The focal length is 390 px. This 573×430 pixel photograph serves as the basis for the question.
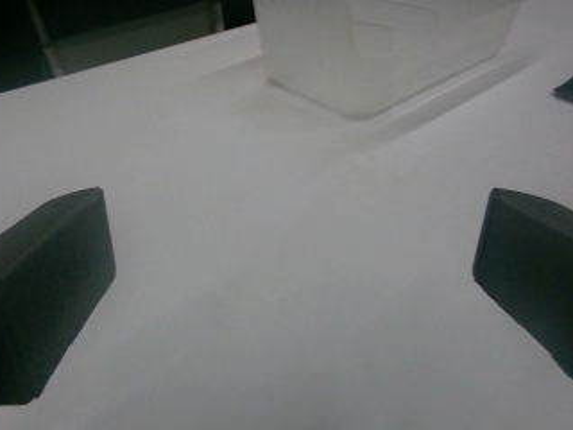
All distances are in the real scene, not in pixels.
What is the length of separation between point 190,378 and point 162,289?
0.051 metres

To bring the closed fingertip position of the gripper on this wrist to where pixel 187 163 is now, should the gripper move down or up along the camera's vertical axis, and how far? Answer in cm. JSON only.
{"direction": "up", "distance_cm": 3.9}

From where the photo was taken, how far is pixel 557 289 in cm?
7.4

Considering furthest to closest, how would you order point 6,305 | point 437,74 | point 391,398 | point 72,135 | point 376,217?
point 437,74 → point 72,135 → point 376,217 → point 391,398 → point 6,305

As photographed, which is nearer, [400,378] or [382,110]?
[400,378]

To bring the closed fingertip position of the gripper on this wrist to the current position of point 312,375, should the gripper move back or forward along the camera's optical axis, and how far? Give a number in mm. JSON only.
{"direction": "forward", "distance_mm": 46}

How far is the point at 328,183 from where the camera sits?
0.258 metres

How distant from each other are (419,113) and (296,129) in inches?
4.12

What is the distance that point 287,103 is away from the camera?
1.161ft

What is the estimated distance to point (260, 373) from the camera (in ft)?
0.519

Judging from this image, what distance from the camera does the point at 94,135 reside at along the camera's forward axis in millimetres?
313

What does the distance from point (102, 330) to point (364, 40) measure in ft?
0.833

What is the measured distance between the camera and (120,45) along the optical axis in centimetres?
165.2

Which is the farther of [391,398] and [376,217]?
[376,217]

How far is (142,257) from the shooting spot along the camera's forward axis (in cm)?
20.8

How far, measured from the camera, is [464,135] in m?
0.302

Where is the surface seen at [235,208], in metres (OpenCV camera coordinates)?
(-0.032, -0.004, 0.239)

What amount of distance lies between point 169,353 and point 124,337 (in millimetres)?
23

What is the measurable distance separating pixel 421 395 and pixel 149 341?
0.377 feet

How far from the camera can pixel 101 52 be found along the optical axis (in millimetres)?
1613

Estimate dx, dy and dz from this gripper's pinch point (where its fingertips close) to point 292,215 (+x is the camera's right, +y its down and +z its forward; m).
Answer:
(-0.001, -0.002, 0.122)

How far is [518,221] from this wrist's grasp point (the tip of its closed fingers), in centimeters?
5.3

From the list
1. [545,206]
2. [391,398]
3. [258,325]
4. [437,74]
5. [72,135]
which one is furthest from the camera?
[437,74]

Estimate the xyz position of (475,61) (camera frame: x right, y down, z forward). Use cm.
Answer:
(18.2, -14.8, 38.2)

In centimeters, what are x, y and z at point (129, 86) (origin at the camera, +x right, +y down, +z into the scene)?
(-16.0, -13.1, 38.7)

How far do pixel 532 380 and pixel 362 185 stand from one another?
0.138 meters

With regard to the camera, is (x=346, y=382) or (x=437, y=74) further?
(x=437, y=74)
